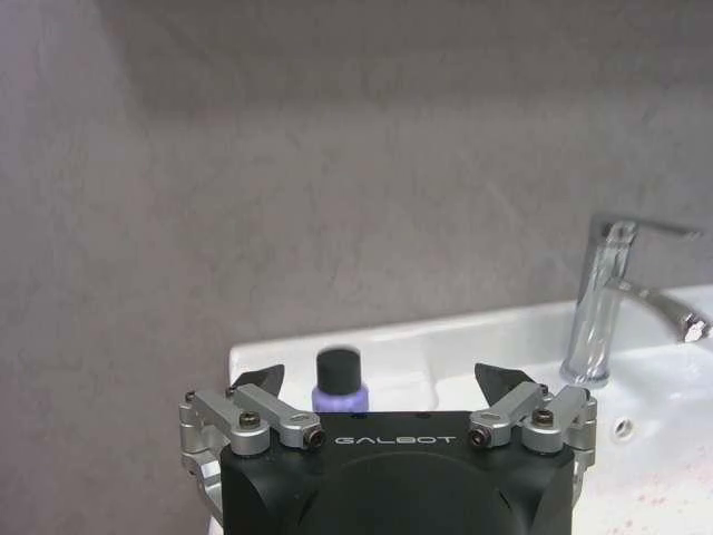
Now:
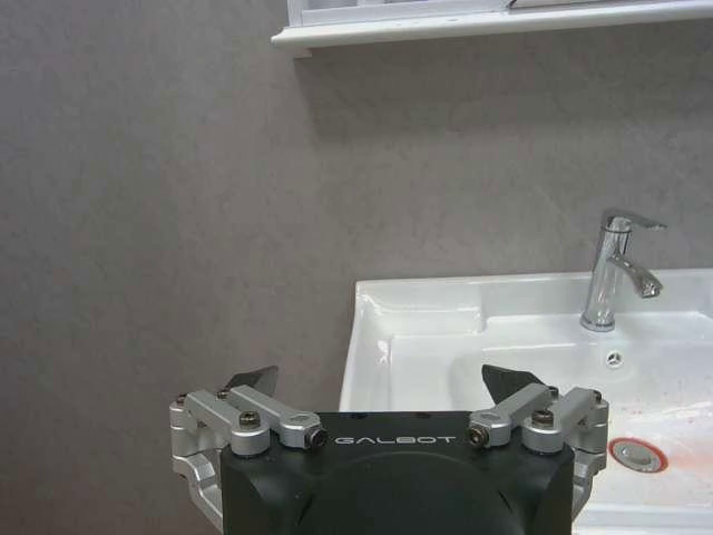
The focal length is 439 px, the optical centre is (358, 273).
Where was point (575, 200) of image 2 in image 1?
[540, 204]
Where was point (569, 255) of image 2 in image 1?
[535, 282]
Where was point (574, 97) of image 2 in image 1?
[535, 56]
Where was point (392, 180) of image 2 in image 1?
[278, 180]
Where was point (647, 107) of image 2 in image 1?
[624, 75]
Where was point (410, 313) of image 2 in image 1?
hidden
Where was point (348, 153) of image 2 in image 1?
[200, 136]
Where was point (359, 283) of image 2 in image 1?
[236, 349]
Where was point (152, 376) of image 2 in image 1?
out of view
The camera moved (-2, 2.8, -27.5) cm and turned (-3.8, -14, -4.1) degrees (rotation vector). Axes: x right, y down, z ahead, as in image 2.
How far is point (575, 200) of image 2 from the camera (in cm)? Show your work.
Match in image 1: (540, 204)
Lens distortion: small
With the camera's turn undone = (540, 204) rotated by (3.8, 14, 4.1) degrees = (693, 181)
Shift in x = 693 − 575 = 118 px
Pixels from centre = 693 − 358 = 335 px
Depth = (focal length × move right − pixels from centre × move ahead) / shift = (439 × (-2) − 335 × (-27.5)) / 118 = (-878 − (-9212.5)) / 118 = 8334.5 / 118 = 70.6 cm
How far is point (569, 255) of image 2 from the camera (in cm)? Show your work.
Match in image 1: (535, 282)
Lens distortion: small
With the camera's turn undone = (535, 282) rotated by (3.8, 14, 4.1) degrees = (676, 271)
Shift in x = 676 − 569 = 107 px
Pixels from centre = 676 − 358 = 318 px
Depth = (focal length × move right − pixels from centre × move ahead) / shift = (439 × (-2) − 318 × (-27.5)) / 107 = (-878 − (-8745)) / 107 = 7867 / 107 = 73.5 cm
